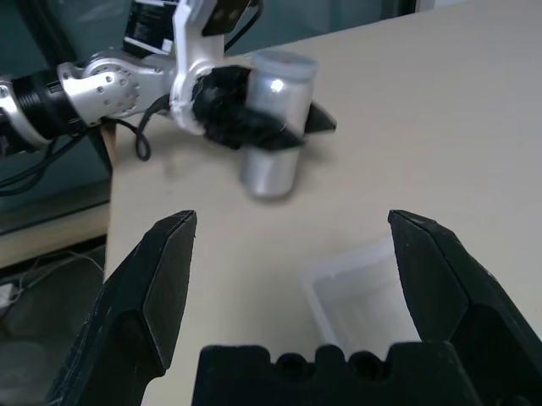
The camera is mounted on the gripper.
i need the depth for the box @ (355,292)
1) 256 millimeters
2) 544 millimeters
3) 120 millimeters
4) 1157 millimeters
1) 256 millimeters
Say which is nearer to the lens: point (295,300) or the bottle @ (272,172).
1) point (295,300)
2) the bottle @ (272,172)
1) point (295,300)
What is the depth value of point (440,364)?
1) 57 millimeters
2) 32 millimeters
1) 57 millimeters
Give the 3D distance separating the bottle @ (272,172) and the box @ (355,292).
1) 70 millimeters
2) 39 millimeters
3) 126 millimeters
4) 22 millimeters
3) 126 millimeters
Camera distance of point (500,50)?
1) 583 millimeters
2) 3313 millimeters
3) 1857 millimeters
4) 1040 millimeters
1) 583 millimeters
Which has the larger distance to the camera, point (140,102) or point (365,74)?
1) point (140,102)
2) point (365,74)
2) point (365,74)
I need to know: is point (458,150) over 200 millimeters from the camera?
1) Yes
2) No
1) Yes
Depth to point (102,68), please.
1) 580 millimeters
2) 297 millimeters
2) 297 millimeters
